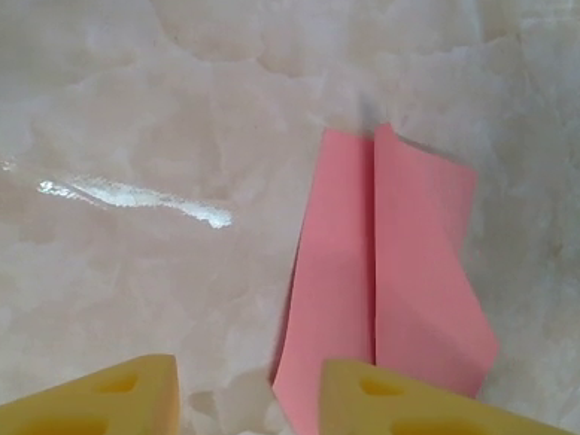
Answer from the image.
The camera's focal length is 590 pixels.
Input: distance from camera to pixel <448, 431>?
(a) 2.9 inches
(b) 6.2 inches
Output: a
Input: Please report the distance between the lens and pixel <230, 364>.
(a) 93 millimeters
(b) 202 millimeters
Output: b
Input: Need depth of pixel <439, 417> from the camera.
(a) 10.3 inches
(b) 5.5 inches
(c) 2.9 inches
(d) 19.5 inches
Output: c
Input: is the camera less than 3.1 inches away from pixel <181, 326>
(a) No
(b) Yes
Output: a
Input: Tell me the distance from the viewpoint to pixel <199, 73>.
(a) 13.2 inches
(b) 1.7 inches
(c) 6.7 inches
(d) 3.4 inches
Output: c
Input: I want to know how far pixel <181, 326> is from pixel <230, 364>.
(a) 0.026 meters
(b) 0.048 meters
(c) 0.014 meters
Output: a
